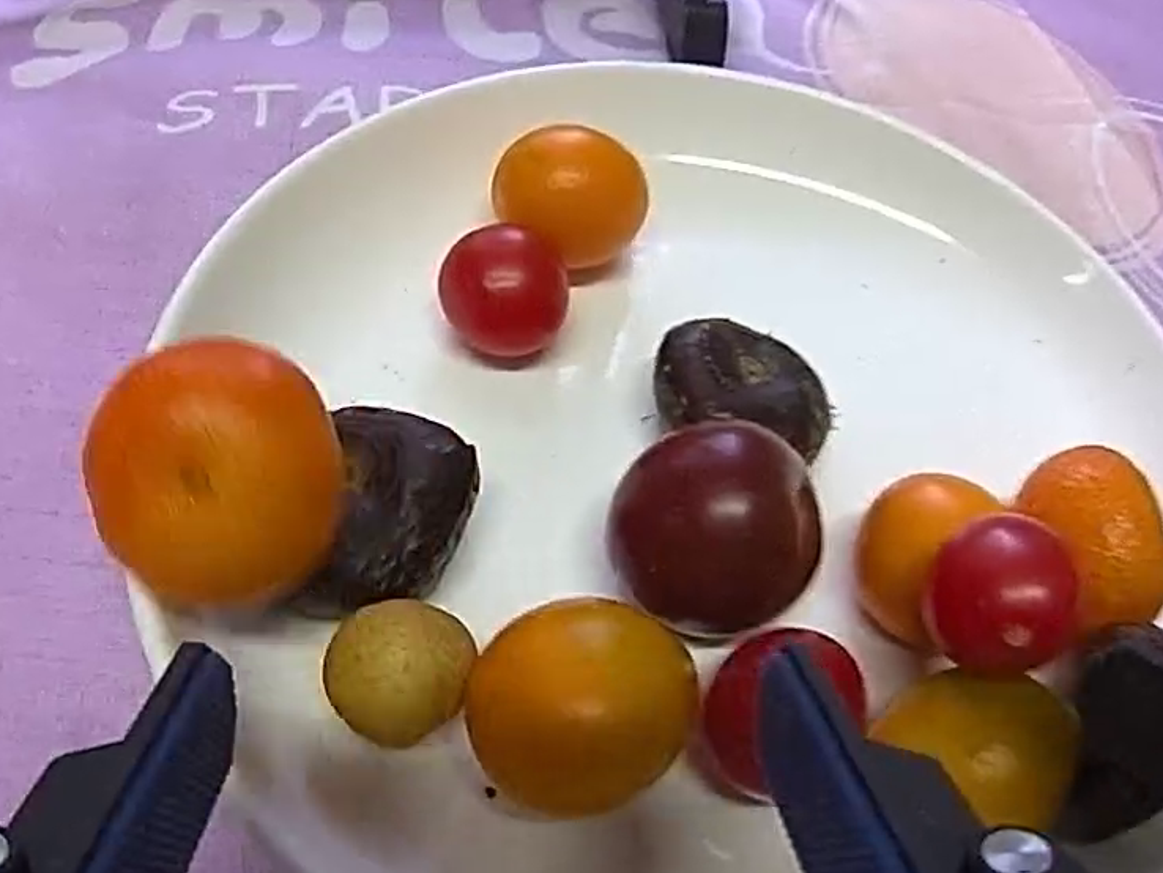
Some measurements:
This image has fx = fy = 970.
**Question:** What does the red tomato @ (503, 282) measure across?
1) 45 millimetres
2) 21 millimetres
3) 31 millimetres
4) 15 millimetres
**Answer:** 3)

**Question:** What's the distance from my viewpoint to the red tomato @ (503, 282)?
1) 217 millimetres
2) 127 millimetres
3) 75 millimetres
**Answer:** 1)

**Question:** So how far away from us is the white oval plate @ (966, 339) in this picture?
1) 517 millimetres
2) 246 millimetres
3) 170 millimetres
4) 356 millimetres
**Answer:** 2)

